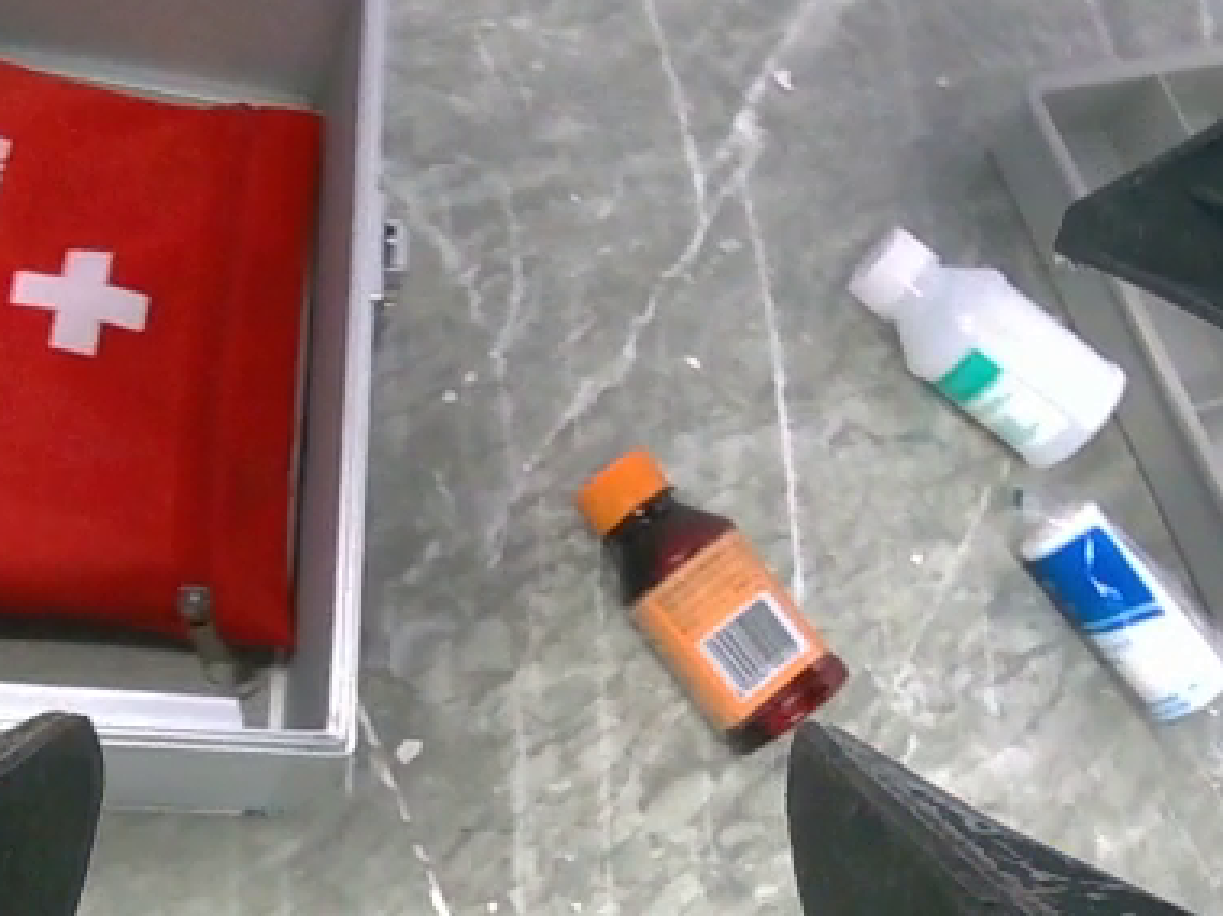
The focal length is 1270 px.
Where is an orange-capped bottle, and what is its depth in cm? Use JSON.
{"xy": [721, 617], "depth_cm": 38.6}
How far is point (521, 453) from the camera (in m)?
0.43
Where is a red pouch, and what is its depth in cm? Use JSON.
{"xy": [66, 411], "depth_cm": 34.8}
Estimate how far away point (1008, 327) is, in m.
0.45
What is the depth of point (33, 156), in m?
0.38
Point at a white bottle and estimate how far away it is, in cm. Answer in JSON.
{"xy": [985, 343], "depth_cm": 44.6}
